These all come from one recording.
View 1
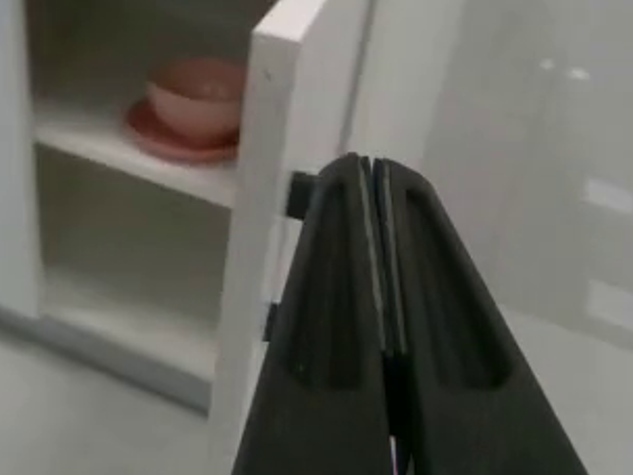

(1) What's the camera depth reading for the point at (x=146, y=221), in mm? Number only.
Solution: 1279
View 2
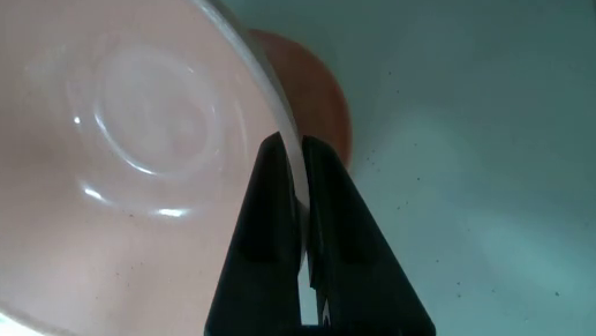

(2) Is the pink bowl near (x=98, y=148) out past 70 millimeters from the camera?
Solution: yes
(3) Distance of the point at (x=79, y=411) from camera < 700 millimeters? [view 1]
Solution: no
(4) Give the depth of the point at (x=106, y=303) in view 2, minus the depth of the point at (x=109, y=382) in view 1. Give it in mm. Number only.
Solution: -960
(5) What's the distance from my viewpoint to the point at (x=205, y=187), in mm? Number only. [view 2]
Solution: 158
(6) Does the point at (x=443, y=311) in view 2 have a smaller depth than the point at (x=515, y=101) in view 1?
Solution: yes
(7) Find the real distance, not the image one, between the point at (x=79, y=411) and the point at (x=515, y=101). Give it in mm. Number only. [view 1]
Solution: 875
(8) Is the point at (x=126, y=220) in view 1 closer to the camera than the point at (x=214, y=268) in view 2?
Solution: no
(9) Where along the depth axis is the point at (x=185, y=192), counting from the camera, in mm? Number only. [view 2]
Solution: 163
